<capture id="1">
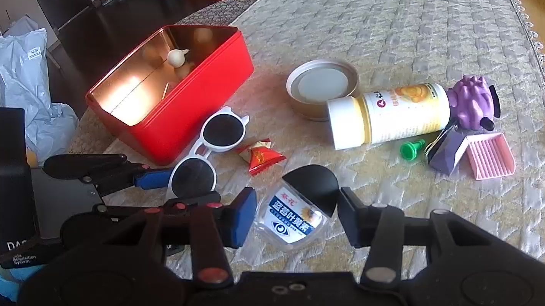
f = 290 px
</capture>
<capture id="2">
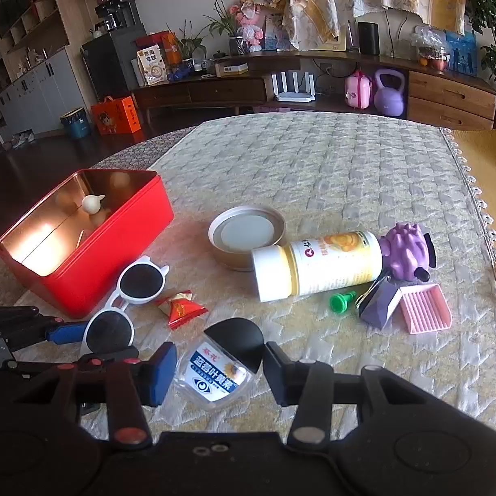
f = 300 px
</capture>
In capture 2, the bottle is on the right.
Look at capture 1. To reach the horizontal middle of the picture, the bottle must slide left.
